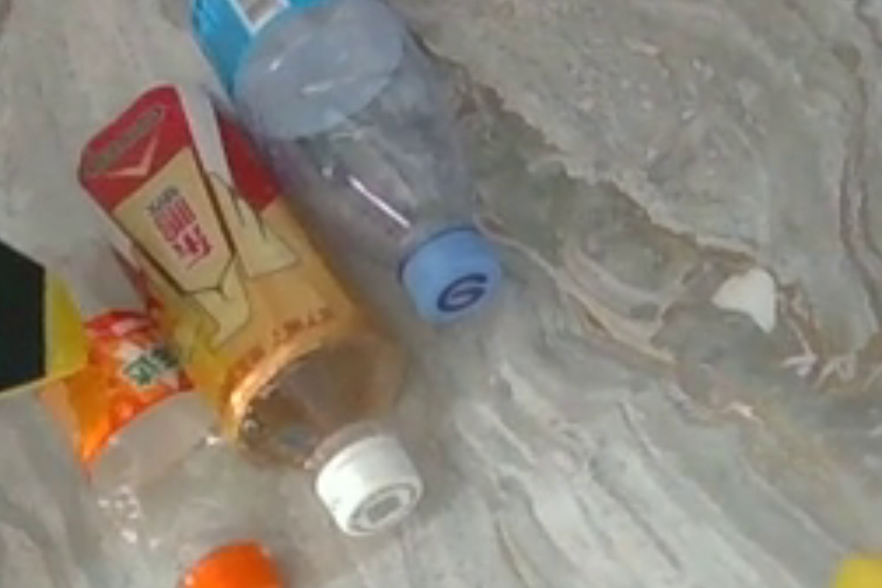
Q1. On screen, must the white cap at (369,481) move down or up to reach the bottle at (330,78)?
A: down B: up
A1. B

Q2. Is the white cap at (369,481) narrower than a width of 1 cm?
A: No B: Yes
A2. A

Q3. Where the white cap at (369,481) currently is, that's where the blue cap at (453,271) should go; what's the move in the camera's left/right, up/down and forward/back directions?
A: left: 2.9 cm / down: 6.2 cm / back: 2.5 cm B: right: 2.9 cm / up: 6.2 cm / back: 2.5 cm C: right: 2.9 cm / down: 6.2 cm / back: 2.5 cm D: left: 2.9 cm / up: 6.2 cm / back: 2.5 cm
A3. A

